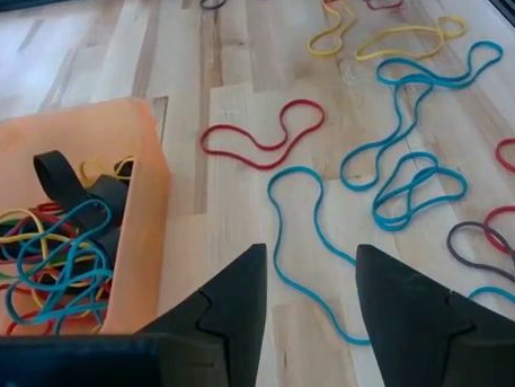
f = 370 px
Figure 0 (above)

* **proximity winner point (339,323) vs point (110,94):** Point (339,323)
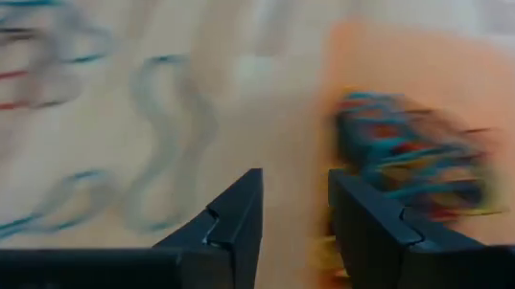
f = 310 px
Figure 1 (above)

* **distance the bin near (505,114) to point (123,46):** 334mm
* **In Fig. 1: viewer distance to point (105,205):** 214mm
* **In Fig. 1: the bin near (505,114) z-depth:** 255mm
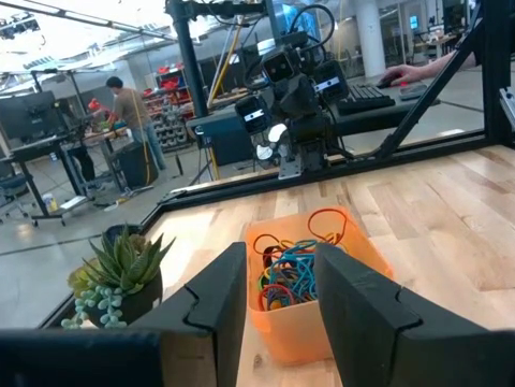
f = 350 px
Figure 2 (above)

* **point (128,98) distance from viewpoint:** 3301mm
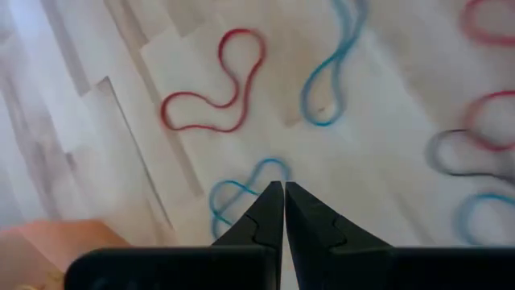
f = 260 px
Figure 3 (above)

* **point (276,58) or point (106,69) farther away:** Point (106,69)
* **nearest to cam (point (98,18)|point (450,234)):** Point (450,234)
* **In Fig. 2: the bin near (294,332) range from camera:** 247mm
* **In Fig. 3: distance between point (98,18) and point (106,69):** 56mm
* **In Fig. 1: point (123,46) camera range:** 271mm
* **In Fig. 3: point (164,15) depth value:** 245mm
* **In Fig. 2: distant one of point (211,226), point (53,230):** Point (53,230)
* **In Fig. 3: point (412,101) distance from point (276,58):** 106mm
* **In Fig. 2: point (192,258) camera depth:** 425mm
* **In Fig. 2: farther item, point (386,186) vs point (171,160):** Point (171,160)
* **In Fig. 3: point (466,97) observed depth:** 171mm
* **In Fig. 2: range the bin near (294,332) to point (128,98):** 3458mm
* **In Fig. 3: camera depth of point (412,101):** 180mm
